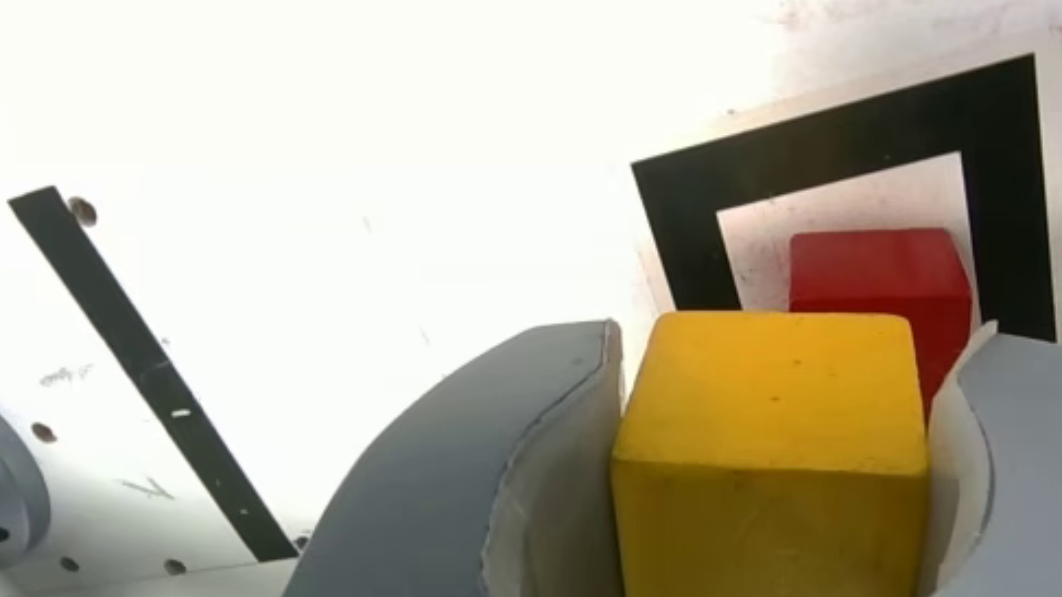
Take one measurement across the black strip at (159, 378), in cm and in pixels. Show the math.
Actual size ≈ 14.9 cm
Opposite edges: (32, 193), (283, 559)
Size in the image = √((283 - 32)² + (559 - 193)²) = 444 px
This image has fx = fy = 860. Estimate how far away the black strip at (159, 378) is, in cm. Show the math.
Depth = focal length · actual size / size in the image = 860 · 14.9 / 444 = 28.9 cm
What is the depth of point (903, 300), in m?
0.19
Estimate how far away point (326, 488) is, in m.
0.30
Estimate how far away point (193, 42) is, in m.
0.22
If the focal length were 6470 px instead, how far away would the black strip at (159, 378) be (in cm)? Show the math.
Depth = focal length · actual size / size in the image = 6470 · 14.9 / 444 = 217.1 cm
